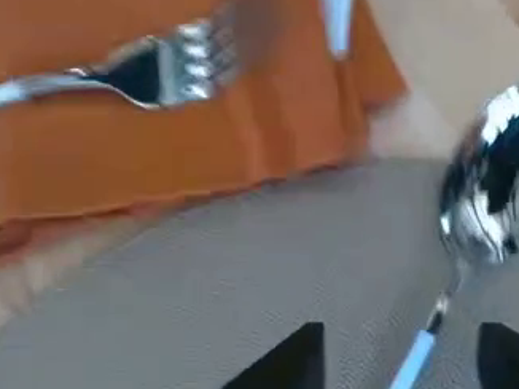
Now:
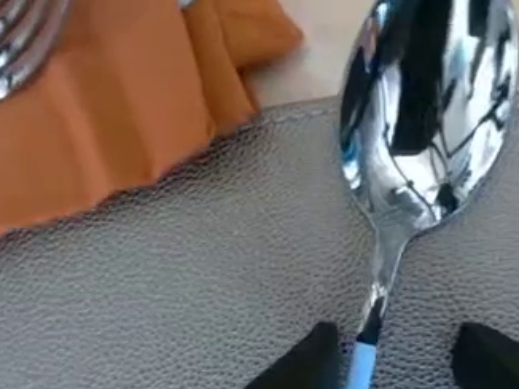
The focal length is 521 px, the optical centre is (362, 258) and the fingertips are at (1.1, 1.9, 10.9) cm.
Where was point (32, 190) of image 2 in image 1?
[205, 169]
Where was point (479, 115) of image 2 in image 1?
out of view
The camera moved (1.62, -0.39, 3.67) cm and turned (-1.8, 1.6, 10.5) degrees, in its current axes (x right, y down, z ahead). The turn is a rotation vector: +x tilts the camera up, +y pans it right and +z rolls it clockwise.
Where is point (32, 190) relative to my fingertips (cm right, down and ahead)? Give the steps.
In image 1: (205, 169)
Lens distortion: small
Corrected for the turn = (205, 169) rotated by (1.8, -1.6, -10.5) degrees = (173, 183)
Parallax in x = 173 − 32 = 141 px
Pixels from centre = 173 − 362 = -189 px
Depth = (focal length × move right − pixels from centre × move ahead) ÷ parallax = (521 × 1.62 − (-189) × 3.67) ÷ 141 = (844.02 − (-693.63)) ÷ 141 = 1537.65 ÷ 141 = 10.9 cm
Right of the camera = (x − centre x) × depth ÷ focal length = (32 − 362) × 10.9 ÷ 521 = -6.9 cm
Down from the camera = (y − centre y) × depth ÷ focal length = (190 − 258) × 10.9 ÷ 521 = -1.4 cm
From the fingertips = (right, down, depth) − fingertips = (-6.9, -1.4, 10.9) − (1.1, 1.9, 10.9) = (-8.0, -3.3, 0.0) cm
Between the fingers? no
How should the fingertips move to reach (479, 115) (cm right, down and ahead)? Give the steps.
In image 1: out of view, so can't triangulate
Depth by eye ≈ 9.6 cm
Right of the camera = (x − centre x) × depth ÷ focal length = (479 − 362) × 9.6 ÷ 521 = 2.2 cm
Down from the camera = (y − centre y) × depth ÷ focal length = (115 − 258) × 9.6 ÷ 521 = -2.6 cm
From the fingertips = (right, down, depth) − fingertips = (2.2, -2.6, 9.6) − (1.1, 1.9, 10.9) = (1.1, -4.5, -1.3) cm
Between the fingers? no
